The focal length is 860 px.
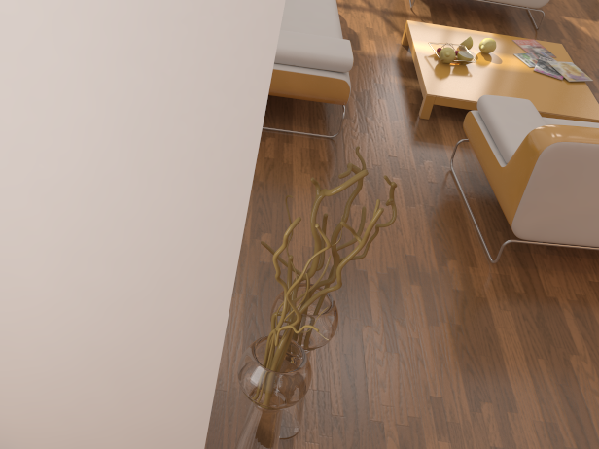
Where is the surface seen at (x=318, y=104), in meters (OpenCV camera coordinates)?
(0.10, -0.65, 4.68)

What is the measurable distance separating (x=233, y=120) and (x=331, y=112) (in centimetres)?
282

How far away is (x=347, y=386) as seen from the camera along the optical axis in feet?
9.97

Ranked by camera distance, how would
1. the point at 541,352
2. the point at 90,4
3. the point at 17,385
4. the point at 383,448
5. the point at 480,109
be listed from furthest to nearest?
the point at 480,109 > the point at 541,352 > the point at 383,448 > the point at 17,385 > the point at 90,4

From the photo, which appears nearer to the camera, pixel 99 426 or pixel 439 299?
pixel 99 426

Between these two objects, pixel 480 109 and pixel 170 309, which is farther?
pixel 480 109

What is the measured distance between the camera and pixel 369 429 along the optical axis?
2.90 meters

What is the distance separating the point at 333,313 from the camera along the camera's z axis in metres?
2.52

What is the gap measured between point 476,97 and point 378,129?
23.4 inches

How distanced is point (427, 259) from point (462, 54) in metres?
1.75

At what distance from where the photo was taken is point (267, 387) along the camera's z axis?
2275 millimetres

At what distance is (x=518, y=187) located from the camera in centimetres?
356

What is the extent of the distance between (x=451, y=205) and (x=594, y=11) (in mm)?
3335

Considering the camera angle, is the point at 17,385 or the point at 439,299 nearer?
the point at 17,385

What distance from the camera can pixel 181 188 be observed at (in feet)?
6.42

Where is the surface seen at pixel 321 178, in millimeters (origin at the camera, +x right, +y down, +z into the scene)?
(102, -219, 4087)

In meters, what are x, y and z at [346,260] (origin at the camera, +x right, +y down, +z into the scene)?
(0.12, 0.09, 2.18)

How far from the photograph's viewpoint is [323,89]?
4232 mm

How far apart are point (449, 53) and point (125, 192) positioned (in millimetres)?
3349

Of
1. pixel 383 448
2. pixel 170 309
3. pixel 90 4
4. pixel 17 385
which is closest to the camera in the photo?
pixel 90 4

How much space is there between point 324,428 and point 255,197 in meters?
1.30

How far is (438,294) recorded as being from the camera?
354 cm

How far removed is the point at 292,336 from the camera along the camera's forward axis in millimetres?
2331
